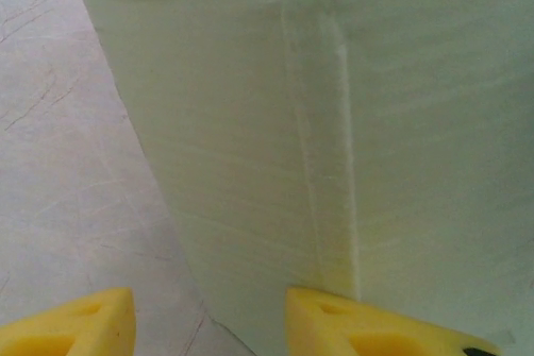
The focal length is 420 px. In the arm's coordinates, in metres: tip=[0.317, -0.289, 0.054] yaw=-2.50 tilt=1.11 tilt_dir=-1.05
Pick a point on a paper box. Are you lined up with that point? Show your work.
Paper box: at (338, 105)
Where the gripper would land if lowered straight down: (181, 345)
Offset right in the image ≈ 0.004 m
Offset up in the image ≈ 0.011 m
Image right, in the arm's axes = (cos(yaw), sin(yaw)) = (cos(-2.50), sin(-2.50)) = (-0.801, -0.598)
Image up, in the arm's axes = (-sin(yaw), cos(yaw)) = (0.598, -0.801)
Move = offset right × image right + offset up × image up = 0.004 × (-0.801, -0.598) + 0.011 × (0.598, -0.801) = (0.003, -0.011) m
Goal = tip + move = (0.317, -0.289) + (0.003, -0.011) = (0.320, -0.300) m
Distance to move = √(0.003² + (-0.011)²) = 0.011 m
Lined up (within 0.02 m)? 0.011 < 0.02, so yes
